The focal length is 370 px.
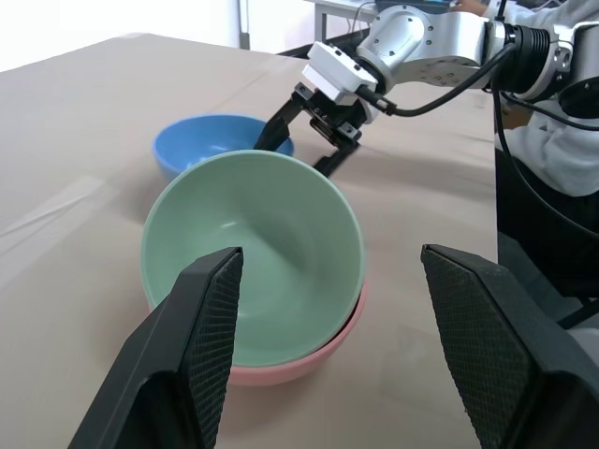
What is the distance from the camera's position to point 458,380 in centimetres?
8.1

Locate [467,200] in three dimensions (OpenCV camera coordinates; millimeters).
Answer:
(177, -27, 387)

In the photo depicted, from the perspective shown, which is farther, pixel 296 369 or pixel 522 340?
pixel 296 369

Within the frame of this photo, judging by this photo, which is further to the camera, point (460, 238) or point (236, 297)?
point (460, 238)

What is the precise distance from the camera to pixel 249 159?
0.23 meters

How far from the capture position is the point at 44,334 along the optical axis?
25.5 cm

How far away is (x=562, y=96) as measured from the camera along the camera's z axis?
33.6 centimetres

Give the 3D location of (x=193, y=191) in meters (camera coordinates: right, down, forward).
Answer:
(-0.067, -0.022, 0.234)

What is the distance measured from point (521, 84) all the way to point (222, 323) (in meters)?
0.38

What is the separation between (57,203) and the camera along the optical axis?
36.5 cm

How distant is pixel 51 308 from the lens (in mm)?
272

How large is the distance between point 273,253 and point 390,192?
0.18m

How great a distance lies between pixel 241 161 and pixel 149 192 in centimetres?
18.8

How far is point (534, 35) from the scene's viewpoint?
0.33m

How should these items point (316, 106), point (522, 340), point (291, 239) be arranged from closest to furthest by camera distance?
point (522, 340)
point (291, 239)
point (316, 106)

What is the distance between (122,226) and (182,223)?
13.7 centimetres

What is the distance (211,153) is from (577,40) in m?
0.36

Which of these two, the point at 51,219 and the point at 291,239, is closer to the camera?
the point at 291,239

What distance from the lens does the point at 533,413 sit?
0.198ft

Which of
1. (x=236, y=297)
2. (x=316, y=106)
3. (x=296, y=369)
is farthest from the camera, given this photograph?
(x=316, y=106)

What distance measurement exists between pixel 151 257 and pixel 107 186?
0.713 feet

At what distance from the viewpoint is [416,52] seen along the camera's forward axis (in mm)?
333

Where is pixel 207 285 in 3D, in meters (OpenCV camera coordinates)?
(-0.019, 0.012, 0.075)
